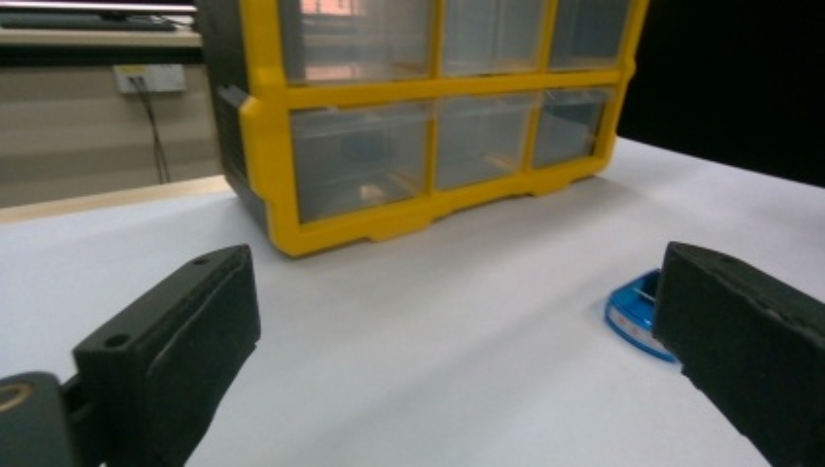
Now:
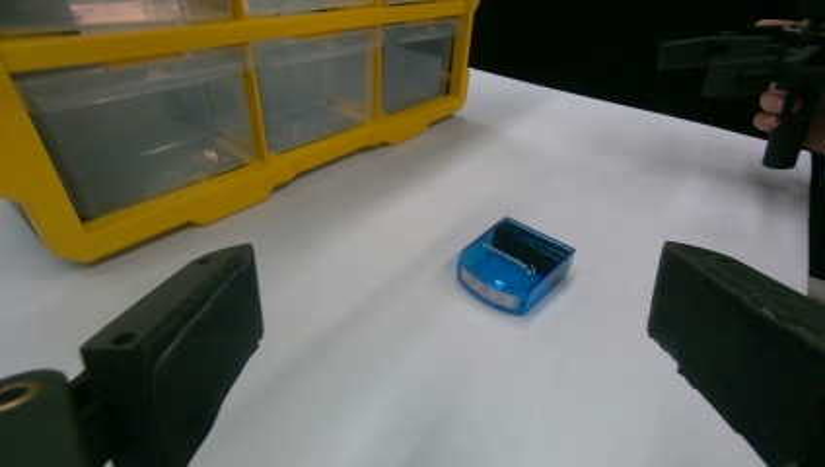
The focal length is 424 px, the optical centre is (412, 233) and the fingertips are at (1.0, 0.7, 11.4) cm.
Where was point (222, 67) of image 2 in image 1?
[413, 115]
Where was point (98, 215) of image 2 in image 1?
[308, 220]
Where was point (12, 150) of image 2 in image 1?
[275, 163]
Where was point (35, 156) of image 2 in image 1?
[286, 169]
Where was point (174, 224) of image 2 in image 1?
[355, 237]
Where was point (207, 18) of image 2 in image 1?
[410, 77]
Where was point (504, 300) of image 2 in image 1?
[656, 343]
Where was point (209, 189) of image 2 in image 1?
[384, 213]
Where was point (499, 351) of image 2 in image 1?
[649, 390]
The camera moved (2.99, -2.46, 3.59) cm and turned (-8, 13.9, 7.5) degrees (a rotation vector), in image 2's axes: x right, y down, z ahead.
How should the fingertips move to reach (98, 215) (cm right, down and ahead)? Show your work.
Match in image 1: (308, 220)
Lens distortion: small
Corrected for the turn = (308, 220) rotated by (8, -13.9, -7.5) degrees = (182, 178)
Disparity in x = 182 - 98 = 84 px
Pixels from centre = 182 - 412 = -230 px
Depth = (focal length * move right - pixels from centre * move ahead) / disparity = (424 * 2.99 - (-230) * 3.59) / 84 = (1267.76 - (-825.7)) / 84 = 2093.46 / 84 = 24.9 cm
Right of the camera ≈ -18.7 cm
Down from the camera ≈ -1.1 cm
Offset = (right, down, depth) - fingertips = (-18.7, -1.1, 24.9) - (1.0, 0.7, 11.4) = (-19.7, -1.8, 13.5) cm
Between the fingers? no
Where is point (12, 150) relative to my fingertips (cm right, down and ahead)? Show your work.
Match in image 1: (275, 163)
Lens distortion: small
Corrected for the turn = (275, 163) rotated by (8, -13.9, -7.5) degrees = (128, 117)
Disparity in x = 128 - 12 = 116 px
Pixels from centre = 128 - 412 = -284 px
Depth = (focal length * move right - pixels from centre * move ahead) / disparity = (424 * 2.99 - (-284) * 3.59) / 116 = (1267.76 - (-1019.56)) / 116 = 2287.32 / 116 = 19.7 cm
Right of the camera ≈ -18.8 cm
Down from the camera ≈ -3.9 cm
Offset = (right, down, depth) - fingertips = (-18.8, -3.9, 19.7) - (1.0, 0.7, 11.4) = (-19.8, -4.6, 8.3) cm
Between the fingers? no
